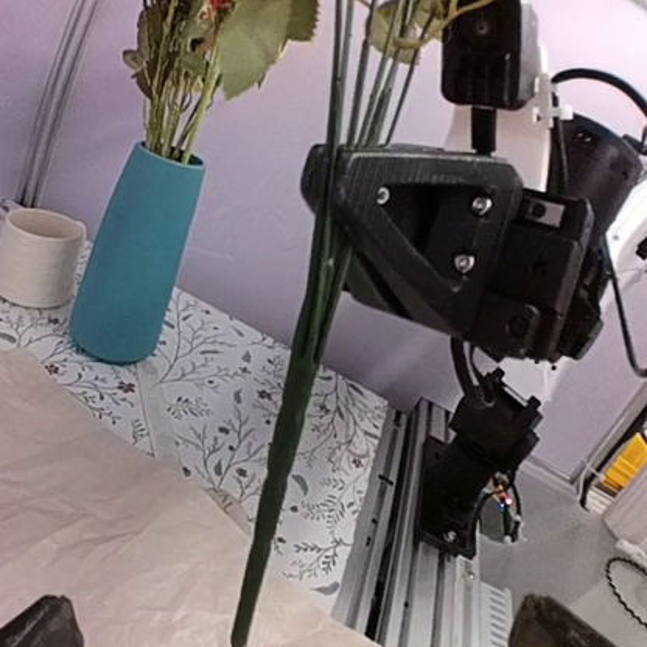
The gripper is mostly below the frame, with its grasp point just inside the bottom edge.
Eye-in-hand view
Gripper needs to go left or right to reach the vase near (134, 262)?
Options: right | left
left

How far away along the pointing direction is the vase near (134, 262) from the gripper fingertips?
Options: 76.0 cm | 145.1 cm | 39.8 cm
39.8 cm

